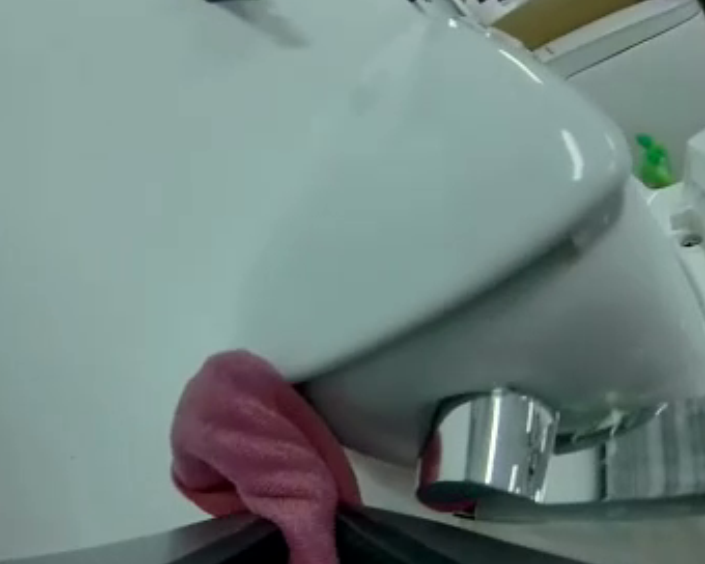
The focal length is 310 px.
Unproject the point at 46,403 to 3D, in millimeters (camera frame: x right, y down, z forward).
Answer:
(-240, 83, 166)

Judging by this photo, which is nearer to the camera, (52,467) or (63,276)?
(52,467)

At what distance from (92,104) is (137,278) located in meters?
0.226

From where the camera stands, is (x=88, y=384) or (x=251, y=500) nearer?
(x=251, y=500)

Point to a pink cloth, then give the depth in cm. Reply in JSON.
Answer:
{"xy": [254, 450], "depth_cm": 8.5}

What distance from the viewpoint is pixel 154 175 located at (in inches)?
11.88

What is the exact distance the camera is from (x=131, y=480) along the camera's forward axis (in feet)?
0.609

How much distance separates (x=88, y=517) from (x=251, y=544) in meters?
0.230

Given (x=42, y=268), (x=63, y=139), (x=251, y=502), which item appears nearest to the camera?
(x=251, y=502)

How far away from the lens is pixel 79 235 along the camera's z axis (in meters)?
0.230

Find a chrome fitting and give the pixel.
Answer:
(573,450)

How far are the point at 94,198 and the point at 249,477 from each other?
31.3 cm

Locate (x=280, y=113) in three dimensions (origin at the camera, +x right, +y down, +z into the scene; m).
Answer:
(-0.096, -0.245, 0.431)

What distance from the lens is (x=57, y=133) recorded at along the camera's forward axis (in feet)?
0.790

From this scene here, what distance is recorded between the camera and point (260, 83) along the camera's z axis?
458 mm

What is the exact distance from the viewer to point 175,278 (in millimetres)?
279

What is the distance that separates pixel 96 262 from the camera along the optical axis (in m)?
0.234

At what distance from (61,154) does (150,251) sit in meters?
0.145

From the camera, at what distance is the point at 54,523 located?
0.428 ft
